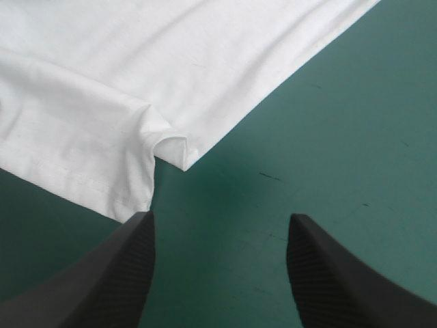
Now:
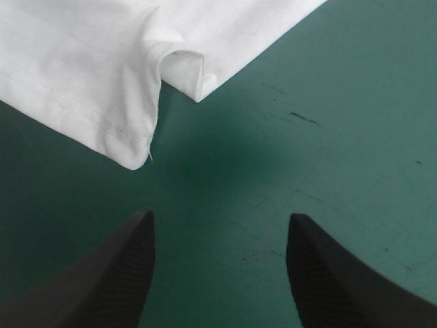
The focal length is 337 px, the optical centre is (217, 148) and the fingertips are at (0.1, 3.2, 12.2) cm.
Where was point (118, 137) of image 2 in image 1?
[124, 204]
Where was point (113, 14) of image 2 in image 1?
[116, 112]
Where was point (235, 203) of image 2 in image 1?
[222, 249]
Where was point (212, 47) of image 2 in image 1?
[193, 129]
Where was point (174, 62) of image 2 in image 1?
[164, 144]
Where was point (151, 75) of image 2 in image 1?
[147, 157]
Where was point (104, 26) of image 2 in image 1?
[110, 121]
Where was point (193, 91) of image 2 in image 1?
[181, 163]
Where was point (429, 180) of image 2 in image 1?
[377, 218]
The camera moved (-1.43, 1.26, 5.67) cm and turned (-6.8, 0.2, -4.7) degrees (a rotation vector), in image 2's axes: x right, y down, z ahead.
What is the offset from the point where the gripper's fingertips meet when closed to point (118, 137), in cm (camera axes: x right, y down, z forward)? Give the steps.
Same point in image 1: (124, 204)
Lens distortion: small
Without the rotation = (124, 204) rotated by (6.8, -0.2, 4.7) degrees = (121, 156)
Shift in y = 156 - 137 = 19 px
Pixels from centre = 156 - 148 = 8 px
Depth = (focal length * move down - pixels from centre * move ahead) / shift = (337 * 1.26 - 8 * 5.67) / 19 = (424.62 - 45.36) / 19 = 379.26 / 19 = 20.0 cm
Right of the camera = (x - centre x) * depth / focal length = (118 - 217) * 20.0 / 337 = -5.9 cm
Down from the camera = (y - centre y) * depth / focal length = (137 - 148) * 20.0 / 337 = -0.7 cm
Offset = (right, down, depth) - fingertips = (-5.9, -0.7, 20.0) - (0.1, 3.2, 12.2) = (-6.0, -3.9, 7.8) cm
Between the fingers? no
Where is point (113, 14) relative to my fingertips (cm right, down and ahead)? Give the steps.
Same point in image 1: (116, 112)
Lens distortion: small
Without the rotation = (116, 112) rotated by (6.8, -0.2, 4.7) degrees = (118, 62)
Shift in y = 62 - 14 = 48 px
Pixels from centre = 62 - 148 = -86 px
Depth = (focal length * move down - pixels from centre * move ahead) / shift = (337 * 1.26 - (-86) * 5.67) / 48 = (424.62 - (-487.62)) / 48 = 912.24 / 48 = 19.0 cm
Right of the camera = (x - centre x) * depth / focal length = (113 - 217) * 19.0 / 337 = -5.9 cm
Down from the camera = (y - centre y) * depth / focal length = (14 - 148) * 19.0 / 337 = -7.6 cm
Offset = (right, down, depth) - fingertips = (-5.9, -7.6, 19.0) - (0.1, 3.2, 12.2) = (-6.0, -10.8, 6.8) cm
Between the fingers? no
